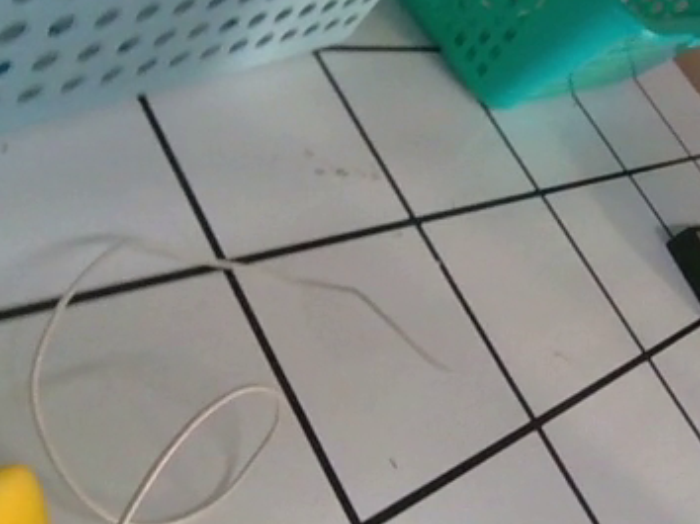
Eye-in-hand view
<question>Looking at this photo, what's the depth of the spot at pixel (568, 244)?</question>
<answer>39.8 centimeters</answer>
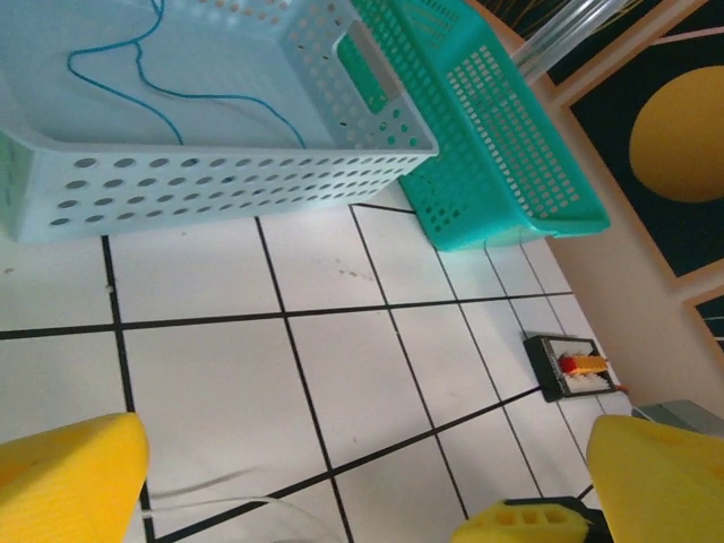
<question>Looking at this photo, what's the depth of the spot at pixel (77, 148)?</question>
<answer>16.2 centimeters</answer>
